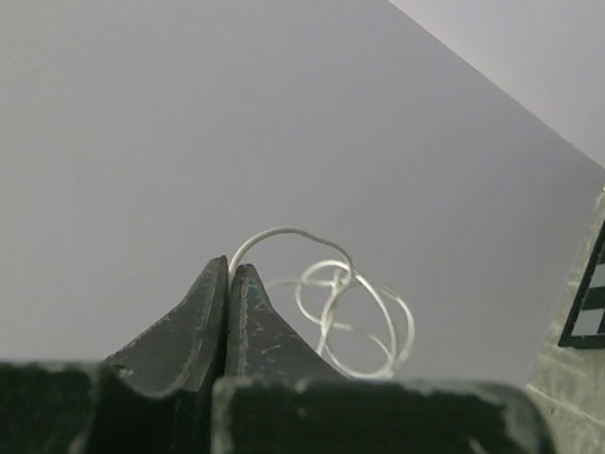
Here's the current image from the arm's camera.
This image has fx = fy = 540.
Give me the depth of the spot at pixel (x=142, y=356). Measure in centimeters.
The camera is 8.2 cm from the spot at pixel (x=142, y=356).
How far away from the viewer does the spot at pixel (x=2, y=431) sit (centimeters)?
That's 3.1 cm.
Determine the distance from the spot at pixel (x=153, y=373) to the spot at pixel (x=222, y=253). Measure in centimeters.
My estimate is 57.4 cm.
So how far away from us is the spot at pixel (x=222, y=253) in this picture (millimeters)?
I'd estimate 644 mm.
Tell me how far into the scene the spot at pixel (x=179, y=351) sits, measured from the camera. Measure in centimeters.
Around 8.5 cm.
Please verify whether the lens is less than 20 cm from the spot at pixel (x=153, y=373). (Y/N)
Y
